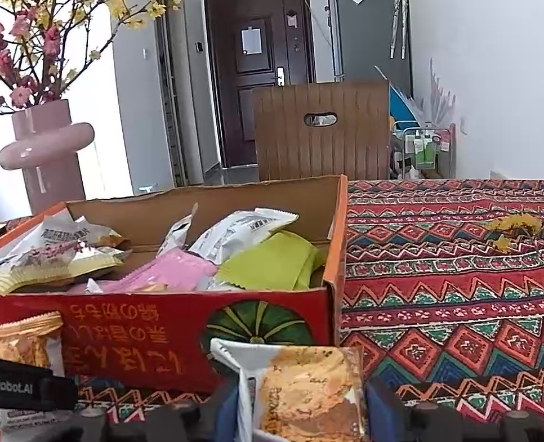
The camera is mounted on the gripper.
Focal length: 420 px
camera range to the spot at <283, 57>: 447.9 cm
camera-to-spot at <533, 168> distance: 107.2 cm
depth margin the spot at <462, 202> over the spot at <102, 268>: 16.8 cm
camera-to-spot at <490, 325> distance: 25.0 cm
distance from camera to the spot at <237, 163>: 487.2 cm
